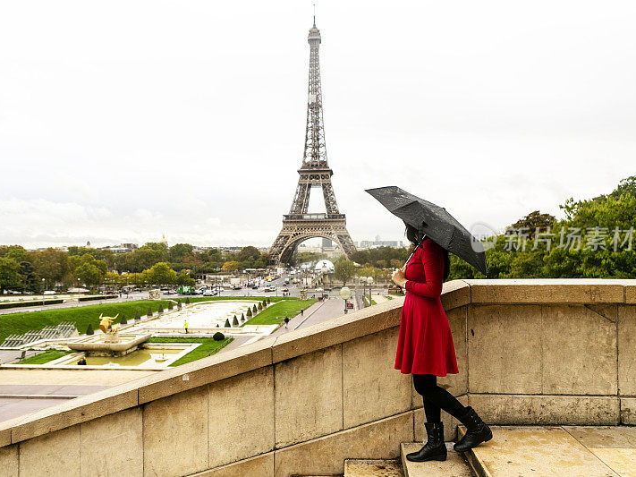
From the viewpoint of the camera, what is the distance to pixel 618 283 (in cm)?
410

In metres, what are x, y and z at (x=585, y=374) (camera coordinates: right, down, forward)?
(2.42, 1.23, 4.11)

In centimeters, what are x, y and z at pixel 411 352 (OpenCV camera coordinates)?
(72, 87, 344)

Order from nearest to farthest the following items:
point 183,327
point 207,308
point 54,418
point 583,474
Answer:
point 583,474, point 54,418, point 183,327, point 207,308

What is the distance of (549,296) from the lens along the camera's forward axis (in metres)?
4.07

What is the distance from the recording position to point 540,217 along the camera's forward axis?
1841 inches

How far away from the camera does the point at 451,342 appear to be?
352 cm

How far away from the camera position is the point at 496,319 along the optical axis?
4205mm

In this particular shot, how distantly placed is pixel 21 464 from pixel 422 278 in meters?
4.04

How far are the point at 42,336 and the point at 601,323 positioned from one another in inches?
1384

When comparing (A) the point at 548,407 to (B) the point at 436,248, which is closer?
(B) the point at 436,248

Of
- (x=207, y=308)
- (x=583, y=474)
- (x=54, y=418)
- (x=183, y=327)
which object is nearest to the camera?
(x=583, y=474)

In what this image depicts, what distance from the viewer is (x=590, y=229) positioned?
22.0 m

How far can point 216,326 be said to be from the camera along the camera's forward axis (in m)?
34.5

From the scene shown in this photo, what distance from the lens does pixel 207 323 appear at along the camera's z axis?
37.1 meters

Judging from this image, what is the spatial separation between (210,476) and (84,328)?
34988 mm

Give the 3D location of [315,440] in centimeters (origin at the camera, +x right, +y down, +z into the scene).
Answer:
(-3, 185, 411)

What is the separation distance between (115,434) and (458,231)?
352cm

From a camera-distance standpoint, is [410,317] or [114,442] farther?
[114,442]

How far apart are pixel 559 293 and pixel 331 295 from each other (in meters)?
65.0

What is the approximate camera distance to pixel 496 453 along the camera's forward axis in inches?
139

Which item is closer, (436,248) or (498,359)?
(436,248)

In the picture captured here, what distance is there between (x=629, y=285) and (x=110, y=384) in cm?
1656
